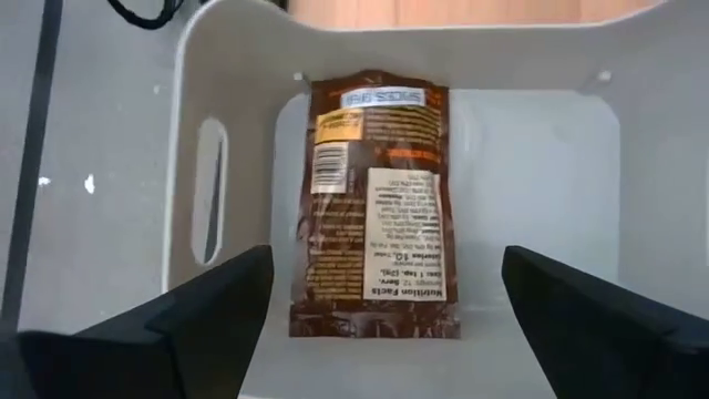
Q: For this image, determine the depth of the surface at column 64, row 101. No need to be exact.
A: 8 inches
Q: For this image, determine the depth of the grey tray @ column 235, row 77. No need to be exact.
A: 6 inches
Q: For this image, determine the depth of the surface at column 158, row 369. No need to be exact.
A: 2 inches
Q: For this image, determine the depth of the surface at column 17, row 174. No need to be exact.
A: 9 inches
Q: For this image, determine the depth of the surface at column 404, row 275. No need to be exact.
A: 6 inches
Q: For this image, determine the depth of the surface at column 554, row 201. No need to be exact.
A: 7 inches
